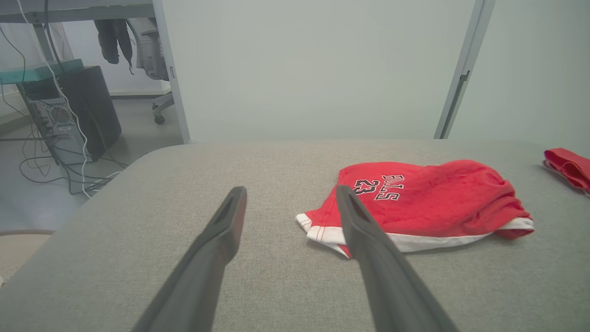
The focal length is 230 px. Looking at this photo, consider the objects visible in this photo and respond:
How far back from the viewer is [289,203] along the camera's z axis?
0.326m

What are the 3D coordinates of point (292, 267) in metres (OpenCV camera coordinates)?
(-0.002, 0.098, 0.245)

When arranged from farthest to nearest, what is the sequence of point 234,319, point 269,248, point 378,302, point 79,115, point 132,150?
1. point 132,150
2. point 79,115
3. point 269,248
4. point 234,319
5. point 378,302

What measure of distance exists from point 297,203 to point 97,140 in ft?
5.148

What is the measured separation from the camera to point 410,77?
2.572 ft

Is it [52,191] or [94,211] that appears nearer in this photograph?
[94,211]

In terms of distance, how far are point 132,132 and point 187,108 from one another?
50.88 inches

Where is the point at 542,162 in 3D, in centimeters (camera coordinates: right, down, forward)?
(50.1, -2.8, 43.1)

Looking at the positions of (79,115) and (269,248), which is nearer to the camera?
(269,248)

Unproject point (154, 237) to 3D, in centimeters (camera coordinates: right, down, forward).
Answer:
(-17.4, 7.5, 27.8)

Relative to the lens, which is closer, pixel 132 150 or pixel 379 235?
pixel 379 235

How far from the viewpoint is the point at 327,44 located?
0.725 meters

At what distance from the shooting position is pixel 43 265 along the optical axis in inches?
9.87

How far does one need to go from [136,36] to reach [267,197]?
2081mm

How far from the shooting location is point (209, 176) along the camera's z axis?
39.0cm

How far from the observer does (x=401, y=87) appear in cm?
80.1

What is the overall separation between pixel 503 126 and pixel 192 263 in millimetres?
1230

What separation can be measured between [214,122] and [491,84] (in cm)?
103.4

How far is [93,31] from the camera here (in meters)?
2.390

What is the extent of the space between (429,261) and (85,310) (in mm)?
360

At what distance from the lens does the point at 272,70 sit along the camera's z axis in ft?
2.493

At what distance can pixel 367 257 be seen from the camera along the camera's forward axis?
7.2cm

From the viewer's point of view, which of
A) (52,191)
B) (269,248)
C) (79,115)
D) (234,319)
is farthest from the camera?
(79,115)
